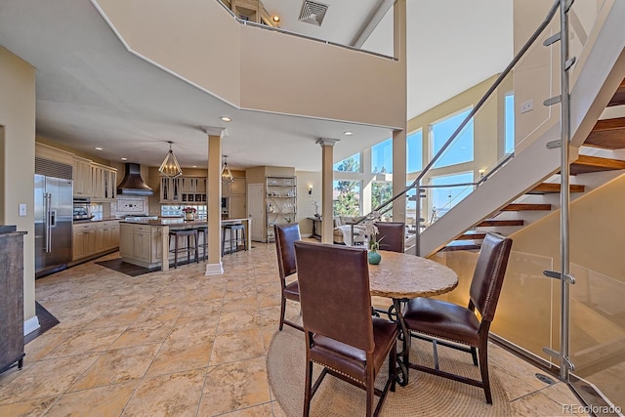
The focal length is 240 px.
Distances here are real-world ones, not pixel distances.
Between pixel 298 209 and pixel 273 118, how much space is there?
5.61 metres

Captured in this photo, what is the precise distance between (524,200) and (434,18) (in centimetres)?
385

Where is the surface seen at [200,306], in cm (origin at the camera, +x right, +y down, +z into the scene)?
(-142, 124, 299)

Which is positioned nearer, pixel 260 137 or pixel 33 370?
pixel 33 370

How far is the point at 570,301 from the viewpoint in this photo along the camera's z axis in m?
1.90

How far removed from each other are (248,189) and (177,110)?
522 cm

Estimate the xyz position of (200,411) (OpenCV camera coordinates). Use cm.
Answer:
(-69, 126, 146)

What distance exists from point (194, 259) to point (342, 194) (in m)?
6.16

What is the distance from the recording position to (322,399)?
155 cm

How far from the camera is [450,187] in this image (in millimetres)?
3414

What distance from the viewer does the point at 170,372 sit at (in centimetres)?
181

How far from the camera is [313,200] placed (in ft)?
30.8

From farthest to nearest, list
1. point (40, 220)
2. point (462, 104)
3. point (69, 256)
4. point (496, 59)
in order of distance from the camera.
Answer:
point (462, 104), point (496, 59), point (69, 256), point (40, 220)

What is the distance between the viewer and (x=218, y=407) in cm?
149

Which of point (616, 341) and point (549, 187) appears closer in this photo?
point (616, 341)

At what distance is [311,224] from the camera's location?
927cm

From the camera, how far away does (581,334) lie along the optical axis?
6.25ft

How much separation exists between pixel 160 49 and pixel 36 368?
2.99 meters

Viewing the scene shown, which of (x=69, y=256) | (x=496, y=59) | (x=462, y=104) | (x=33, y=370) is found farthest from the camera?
(x=462, y=104)

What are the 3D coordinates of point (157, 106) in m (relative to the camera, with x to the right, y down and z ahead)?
(-2.21, -1.45, 3.36)

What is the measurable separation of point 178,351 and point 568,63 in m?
3.87

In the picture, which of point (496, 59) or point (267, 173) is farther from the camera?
point (267, 173)

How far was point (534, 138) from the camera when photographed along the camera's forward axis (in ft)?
8.13
